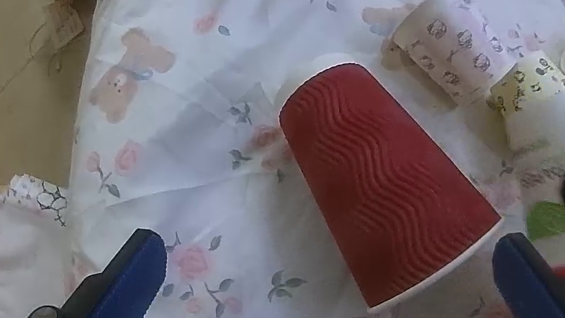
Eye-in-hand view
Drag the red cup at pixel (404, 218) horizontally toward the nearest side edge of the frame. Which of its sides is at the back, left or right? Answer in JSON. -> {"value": "left"}
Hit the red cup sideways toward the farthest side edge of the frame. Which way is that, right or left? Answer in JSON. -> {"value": "left"}
